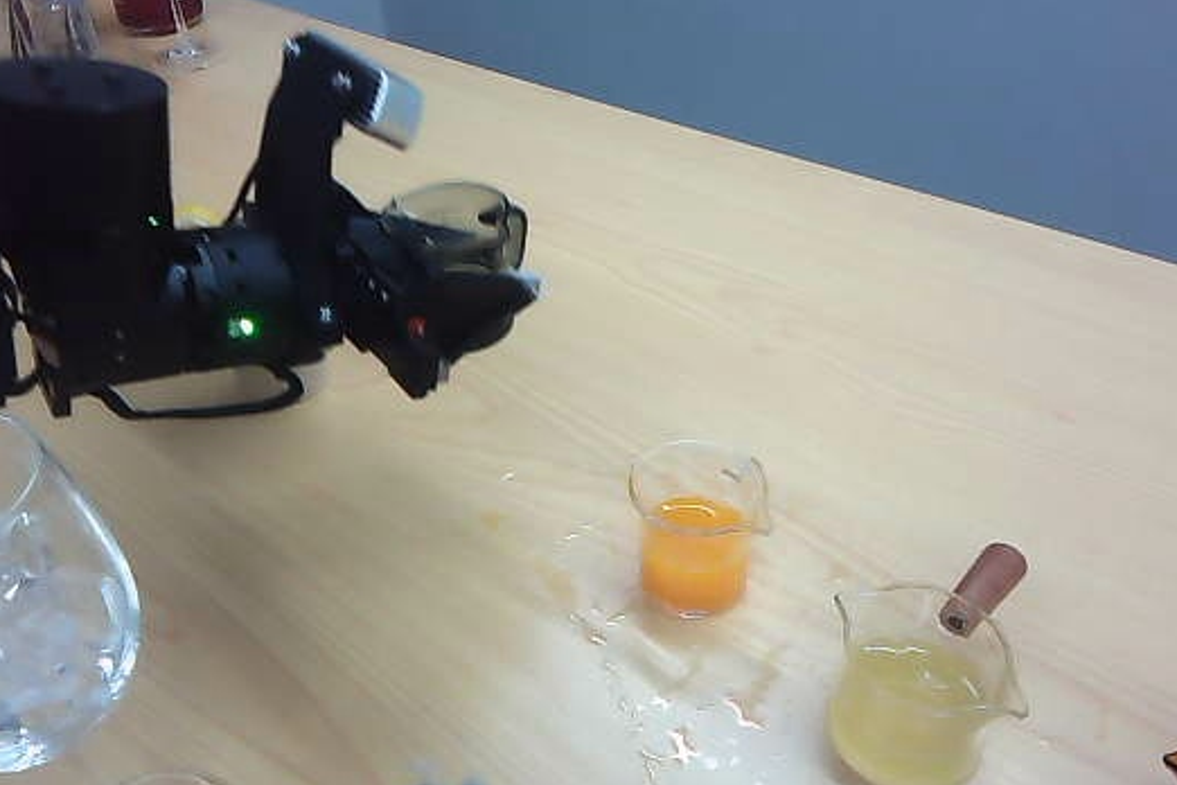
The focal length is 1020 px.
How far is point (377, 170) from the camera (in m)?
0.83
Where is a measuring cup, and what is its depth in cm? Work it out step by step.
Position in the image: (923, 686)
Endpoints: (835, 690), (1020, 690)
Size in pixels = 1020 - 835 = 185 px
Actual size: about 7.9 cm
Distance = focal length * actual size / size in pixels = 1020 * 7.9 / 185 = 43.6 cm
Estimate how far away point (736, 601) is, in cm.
47.2
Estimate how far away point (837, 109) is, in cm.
139.9
